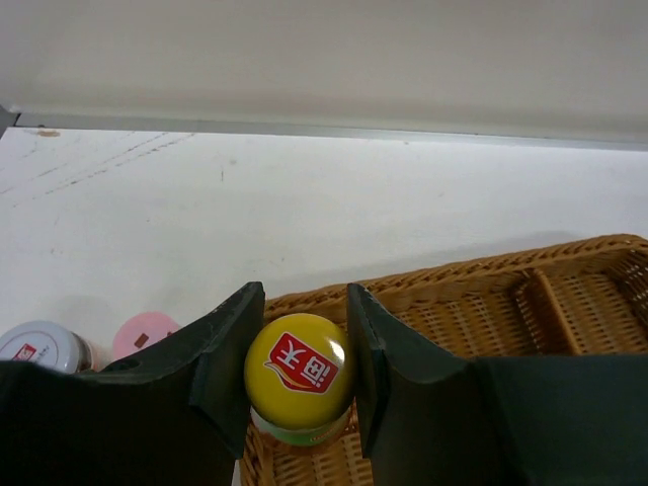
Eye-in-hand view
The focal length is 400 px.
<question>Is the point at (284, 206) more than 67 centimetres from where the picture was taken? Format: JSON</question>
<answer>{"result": false}</answer>
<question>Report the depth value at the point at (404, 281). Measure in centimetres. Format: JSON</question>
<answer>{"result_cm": 33.8}</answer>
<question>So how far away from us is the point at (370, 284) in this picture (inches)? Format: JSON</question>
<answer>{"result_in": 13.2}</answer>
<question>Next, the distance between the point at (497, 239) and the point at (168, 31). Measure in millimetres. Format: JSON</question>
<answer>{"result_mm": 416}</answer>
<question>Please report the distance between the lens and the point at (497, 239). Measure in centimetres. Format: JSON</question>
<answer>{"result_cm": 42.7}</answer>
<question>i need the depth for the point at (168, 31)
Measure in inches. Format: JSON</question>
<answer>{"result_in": 16.3}</answer>
